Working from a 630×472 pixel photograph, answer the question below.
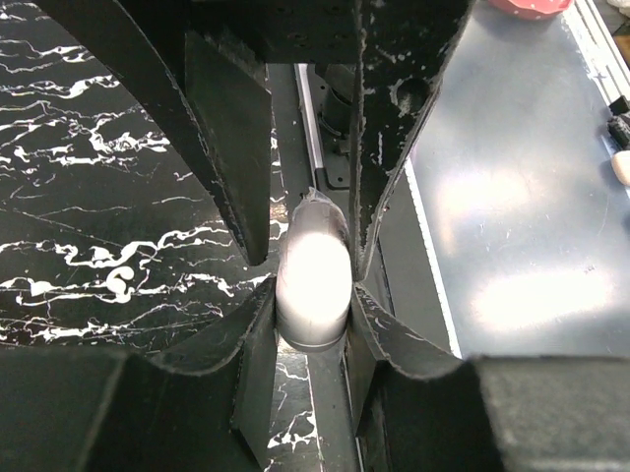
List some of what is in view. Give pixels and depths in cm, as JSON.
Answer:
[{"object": "case", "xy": [313, 279], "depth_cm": 11.5}]

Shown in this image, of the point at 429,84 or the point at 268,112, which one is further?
the point at 268,112

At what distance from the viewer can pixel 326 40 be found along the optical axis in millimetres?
122

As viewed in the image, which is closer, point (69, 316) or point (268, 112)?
point (268, 112)

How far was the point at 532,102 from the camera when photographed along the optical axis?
0.598 metres

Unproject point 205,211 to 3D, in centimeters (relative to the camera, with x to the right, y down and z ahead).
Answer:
(-12.6, -3.1, 43.4)

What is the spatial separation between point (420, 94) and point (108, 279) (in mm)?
387

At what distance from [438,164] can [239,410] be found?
1.663 ft

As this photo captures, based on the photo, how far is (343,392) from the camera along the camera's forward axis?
0.396m

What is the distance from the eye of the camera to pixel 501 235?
19.58 inches

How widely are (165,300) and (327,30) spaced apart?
1.124ft

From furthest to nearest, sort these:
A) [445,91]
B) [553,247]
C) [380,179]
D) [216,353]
[445,91]
[553,247]
[380,179]
[216,353]

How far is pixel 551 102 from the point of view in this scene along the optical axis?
0.607 metres

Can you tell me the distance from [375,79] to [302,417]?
1.194ft

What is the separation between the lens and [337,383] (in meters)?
0.398

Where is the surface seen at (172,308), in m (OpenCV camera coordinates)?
(-0.147, 0.070, 0.390)

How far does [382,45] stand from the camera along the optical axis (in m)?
0.073

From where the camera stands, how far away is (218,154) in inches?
4.32
